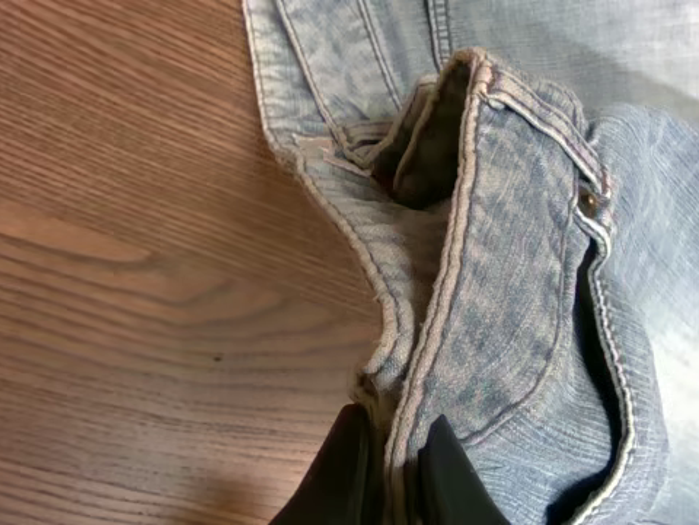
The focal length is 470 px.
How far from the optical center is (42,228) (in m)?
0.241

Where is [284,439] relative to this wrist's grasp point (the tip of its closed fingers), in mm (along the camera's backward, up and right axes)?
(-169, -63, -44)

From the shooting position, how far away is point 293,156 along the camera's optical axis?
0.246 metres

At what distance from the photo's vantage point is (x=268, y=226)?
253 mm

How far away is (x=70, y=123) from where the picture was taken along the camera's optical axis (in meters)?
0.239

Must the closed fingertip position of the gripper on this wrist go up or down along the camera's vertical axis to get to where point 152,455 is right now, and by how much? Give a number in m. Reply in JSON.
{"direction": "down", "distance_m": 0.067}

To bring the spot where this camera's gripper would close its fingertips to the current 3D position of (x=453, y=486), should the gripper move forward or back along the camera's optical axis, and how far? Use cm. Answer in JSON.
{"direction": "back", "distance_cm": 3.3}

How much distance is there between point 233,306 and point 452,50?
7.32 inches

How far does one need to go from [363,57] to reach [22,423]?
0.254m

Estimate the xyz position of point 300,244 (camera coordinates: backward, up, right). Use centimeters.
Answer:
(-25.6, 1.0, -2.5)

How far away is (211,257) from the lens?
0.824ft

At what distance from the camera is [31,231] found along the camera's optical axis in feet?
0.789

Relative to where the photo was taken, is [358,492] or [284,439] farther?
[284,439]

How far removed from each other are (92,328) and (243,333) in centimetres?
7.3

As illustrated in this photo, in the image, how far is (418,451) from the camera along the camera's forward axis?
0.248 feet

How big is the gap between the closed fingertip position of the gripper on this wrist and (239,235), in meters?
0.177

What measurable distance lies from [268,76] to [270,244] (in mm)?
86

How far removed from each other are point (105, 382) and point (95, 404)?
0.012 meters

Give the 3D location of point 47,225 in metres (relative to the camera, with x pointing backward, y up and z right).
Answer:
(-0.241, 0.018, -0.145)

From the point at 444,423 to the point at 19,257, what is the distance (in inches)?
9.34

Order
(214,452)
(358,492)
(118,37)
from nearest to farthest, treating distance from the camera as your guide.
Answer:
(358,492), (118,37), (214,452)

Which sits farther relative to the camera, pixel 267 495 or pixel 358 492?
pixel 267 495

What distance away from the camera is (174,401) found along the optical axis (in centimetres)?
25.5

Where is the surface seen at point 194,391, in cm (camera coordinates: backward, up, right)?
(-25.6, -6.8, -8.1)

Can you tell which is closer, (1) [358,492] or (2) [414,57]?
(1) [358,492]

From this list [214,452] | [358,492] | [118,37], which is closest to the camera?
[358,492]

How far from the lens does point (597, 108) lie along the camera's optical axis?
28.6 centimetres
